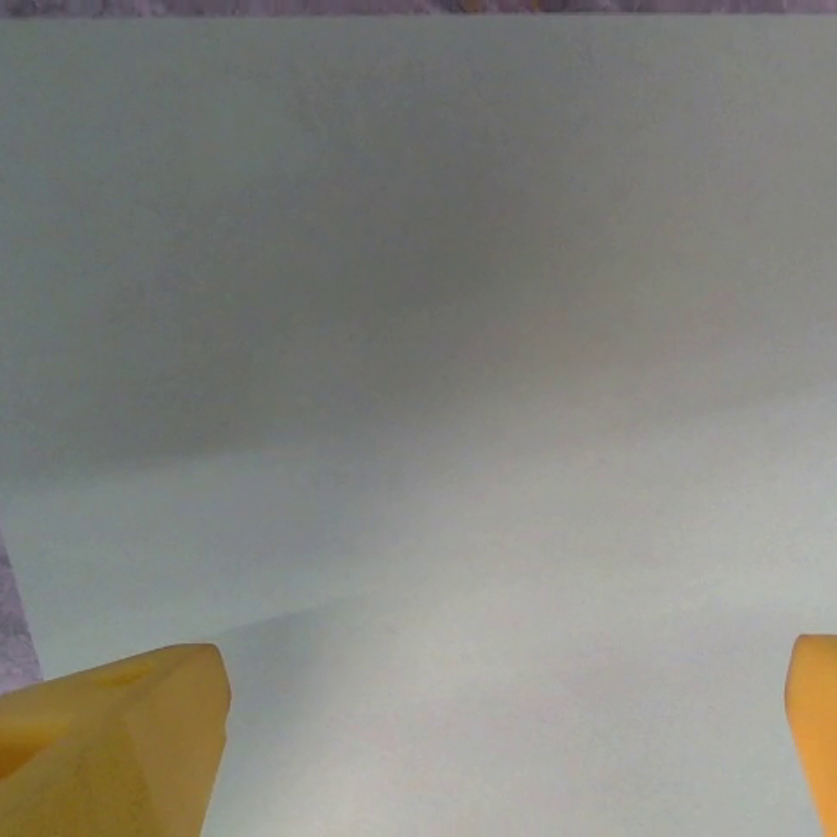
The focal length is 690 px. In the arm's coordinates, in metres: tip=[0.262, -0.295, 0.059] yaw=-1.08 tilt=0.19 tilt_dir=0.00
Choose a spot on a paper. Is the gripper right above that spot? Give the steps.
Paper: pixel (450, 297)
Going straight down, the gripper lands at: (483, 535)
Error right in the picture ≈ -0.005 m
Error up in the picture ≈ 0.047 m
Picture right, in the arm's axes = (cos(yaw), sin(yaw)) = (cos(-1.08), sin(-1.08)) = (0.471, -0.882)
Picture up, in the arm's axes = (-sin(yaw), cos(yaw)) = (0.882, 0.471)
Move = error right × picture right + error up × picture up = -0.005 × (0.471, -0.882) + 0.047 × (0.882, 0.471) = (0.039, 0.027) m
New position = tip + move = (0.262, -0.295) + (0.039, 0.027) = (0.301, -0.268) m
Length of the move = √(0.039² + 0.027²) = 0.047 m
Lined up (within 0.02 m)? 0.047 ≥ 0.02, so no
